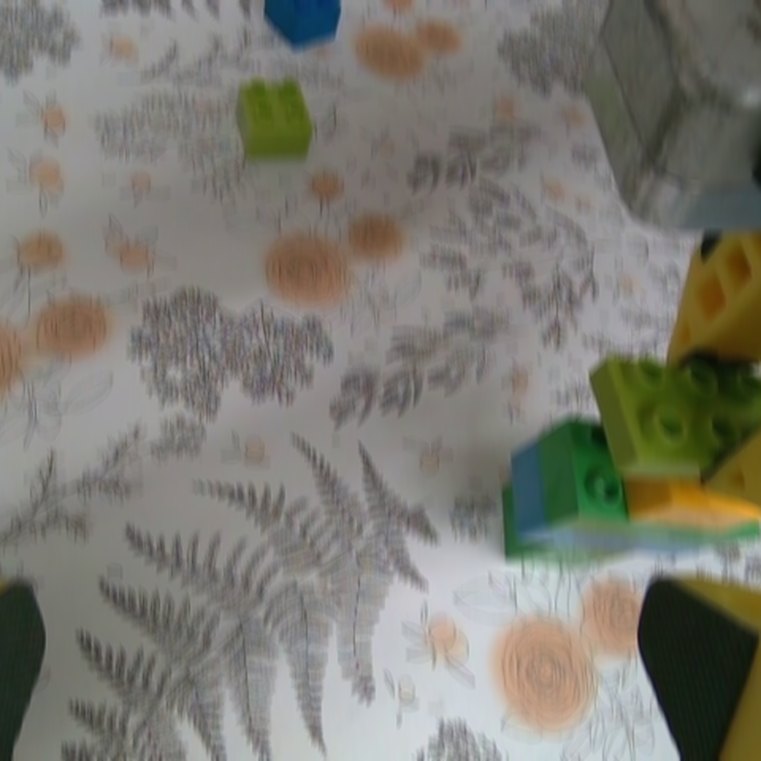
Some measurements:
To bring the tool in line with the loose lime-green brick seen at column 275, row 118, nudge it left.
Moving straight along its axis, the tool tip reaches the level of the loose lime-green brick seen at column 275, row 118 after 10.1 inches.
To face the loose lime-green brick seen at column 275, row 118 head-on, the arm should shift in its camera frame up.
